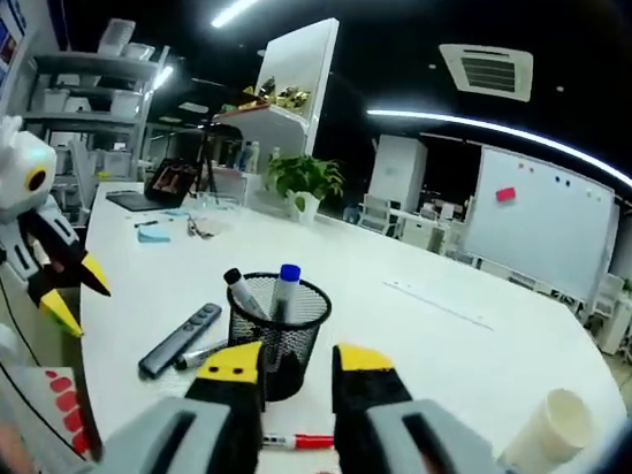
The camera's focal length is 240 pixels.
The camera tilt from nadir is 77°.
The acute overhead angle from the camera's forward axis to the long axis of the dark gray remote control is 5°.
